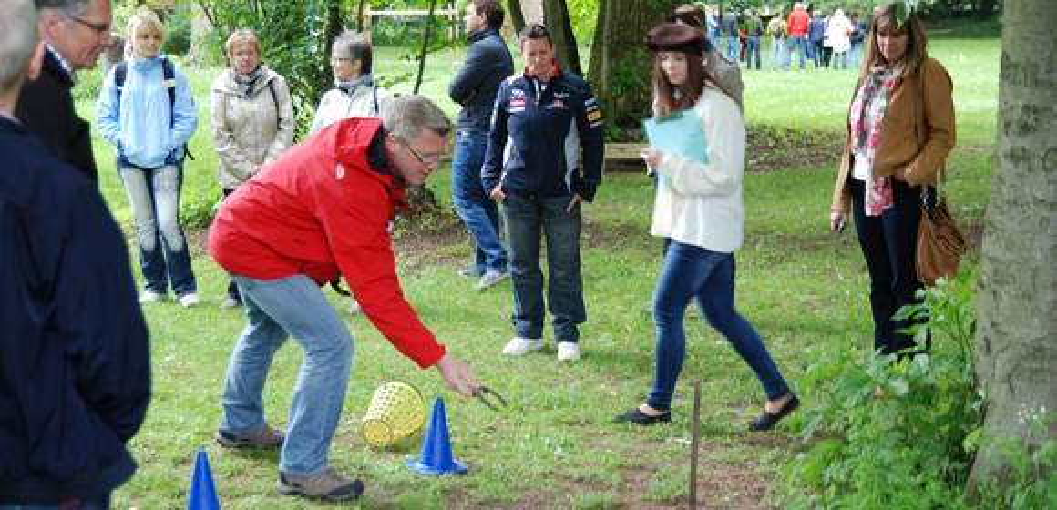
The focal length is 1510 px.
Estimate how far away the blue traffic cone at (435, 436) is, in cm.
623.8
